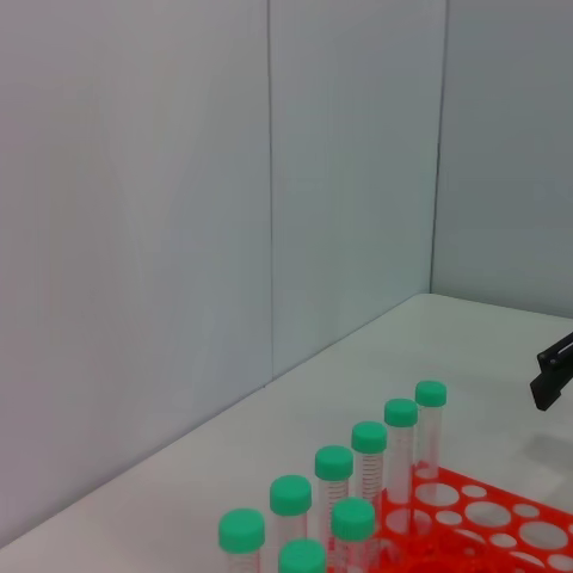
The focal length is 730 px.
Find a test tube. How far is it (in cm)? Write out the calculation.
Pixel: (242, 525)
Opposite edges: (219, 540), (264, 540)
Span in the image = 264 − 219 = 45 px
Real span ≈ 2.0 cm
Depth = focal length × real span ÷ span in the image = 730 × 2.0 ÷ 45 = 32.4 cm
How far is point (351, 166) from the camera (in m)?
0.790
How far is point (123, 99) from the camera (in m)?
0.503
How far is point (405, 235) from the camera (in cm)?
94.2
